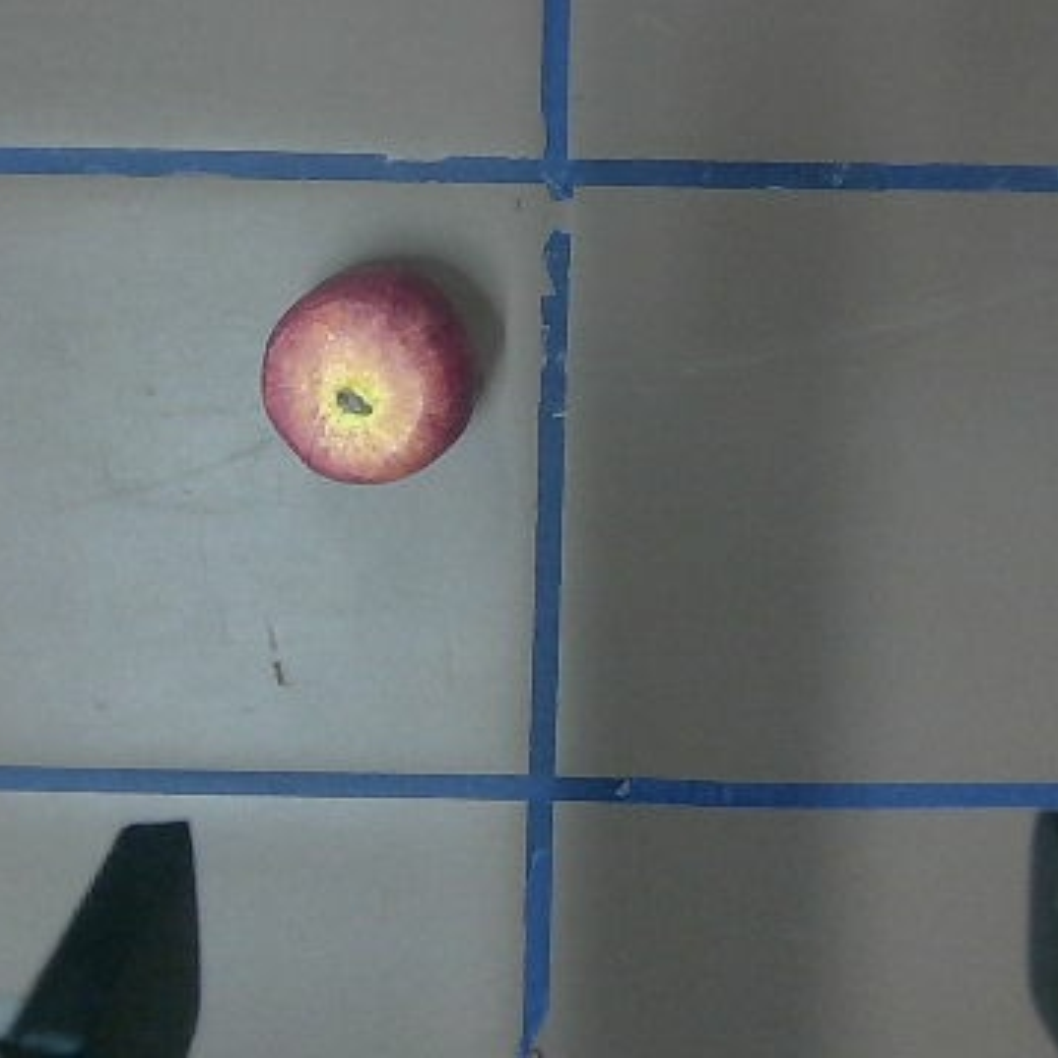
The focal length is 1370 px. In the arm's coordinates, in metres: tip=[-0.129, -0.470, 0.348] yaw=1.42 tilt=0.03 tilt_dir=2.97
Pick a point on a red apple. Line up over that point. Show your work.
Red apple: pixel (367, 370)
Spot straight below the gripper: (539, 426)
Error right in the picture: about -0.057 m
Error up in the picture: about 0.029 m
Picture right, in the arm's axes = (cos(yaw), sin(yaw)) = (cos(1.42), sin(1.42)) = (0.150, 0.989)
Picture up, in the arm's axes = (-sin(yaw), cos(yaw)) = (-0.989, 0.150)
Move = error right * picture right + error up * picture up = -0.057 * (0.150, 0.989) + 0.029 * (-0.989, 0.150) = (-0.037, -0.052) m
Target = tip + move = (-0.129, -0.470) + (-0.037, -0.052) = (-0.166, -0.522) m
Length of the move = sqrt((-0.037)^2 + (-0.052)^2) = 0.064 m
Lined up to begin with (within 0.02 m)? 0.064 >= 0.02, so no
